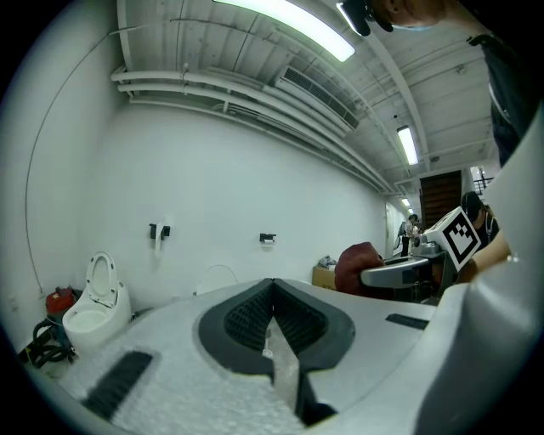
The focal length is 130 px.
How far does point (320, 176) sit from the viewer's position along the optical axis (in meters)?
2.051

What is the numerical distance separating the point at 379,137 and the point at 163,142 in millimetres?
3246

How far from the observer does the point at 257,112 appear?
1.394 m

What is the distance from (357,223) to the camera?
8.183 ft

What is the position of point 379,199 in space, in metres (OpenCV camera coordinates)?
(3.394, -0.543, 3.337)

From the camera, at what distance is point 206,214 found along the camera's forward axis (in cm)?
124.2

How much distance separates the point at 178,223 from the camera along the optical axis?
110.8 cm

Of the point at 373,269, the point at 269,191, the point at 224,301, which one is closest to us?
the point at 224,301

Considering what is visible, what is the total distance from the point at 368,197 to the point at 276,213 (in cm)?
284.9

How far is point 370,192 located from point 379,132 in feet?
6.028

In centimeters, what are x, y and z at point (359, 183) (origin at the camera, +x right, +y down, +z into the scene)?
(216.5, -79.9, 274.5)

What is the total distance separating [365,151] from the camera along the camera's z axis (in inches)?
86.84

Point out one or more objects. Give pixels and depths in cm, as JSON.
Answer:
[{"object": "cloth", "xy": [359, 267], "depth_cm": 16.9}]

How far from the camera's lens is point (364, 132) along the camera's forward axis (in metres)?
1.712

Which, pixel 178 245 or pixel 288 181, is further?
pixel 288 181

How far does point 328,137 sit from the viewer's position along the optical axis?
5.296 feet

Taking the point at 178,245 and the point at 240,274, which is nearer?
the point at 178,245

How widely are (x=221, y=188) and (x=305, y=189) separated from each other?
3.889ft
